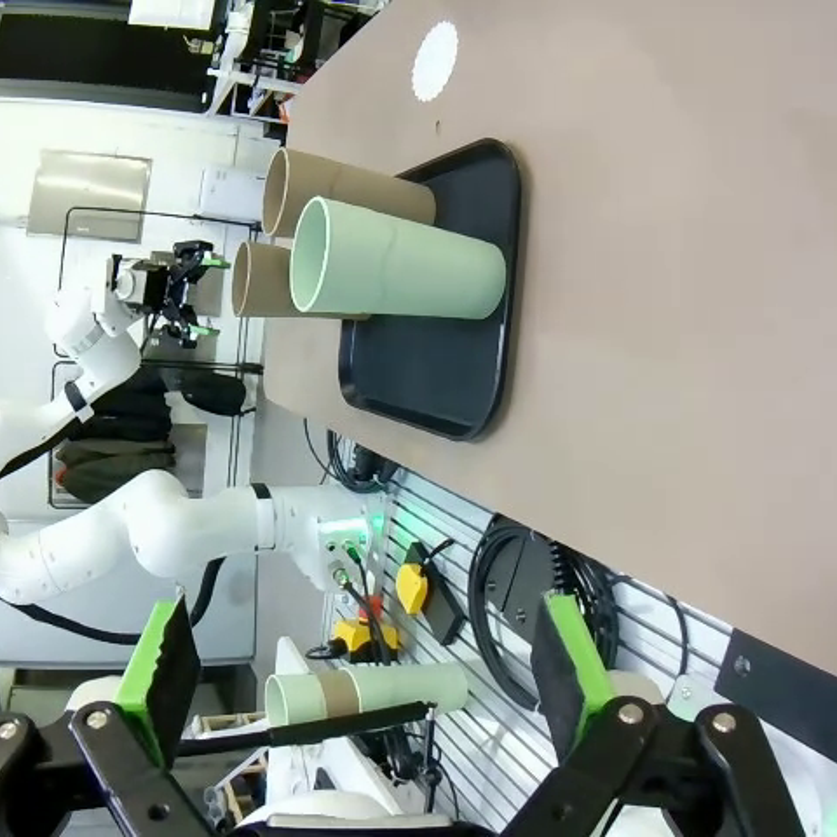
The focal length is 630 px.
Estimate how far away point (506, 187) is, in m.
0.489
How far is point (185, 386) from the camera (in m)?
4.046
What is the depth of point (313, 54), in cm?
284.4
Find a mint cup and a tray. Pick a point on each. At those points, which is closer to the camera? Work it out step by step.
Mint cup: at (363, 260), depth ≈ 43.4 cm
Tray: at (428, 374), depth ≈ 61.1 cm
Compare the depths: 43.4 < 61.1
Closer to the camera: mint cup
